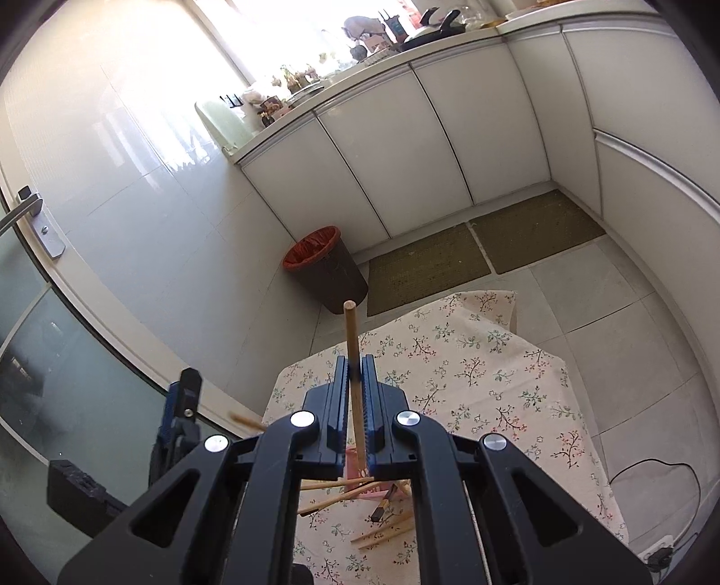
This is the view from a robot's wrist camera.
Q: distance from camera to point column 223, row 393? Round it.
A: 22 inches.
Q: distance camera point column 377, row 284
Round it.
A: 47 inches.
Q: Who's closer to the camera, point column 327, row 69 or point column 161, row 369?
A: Point column 161, row 369.
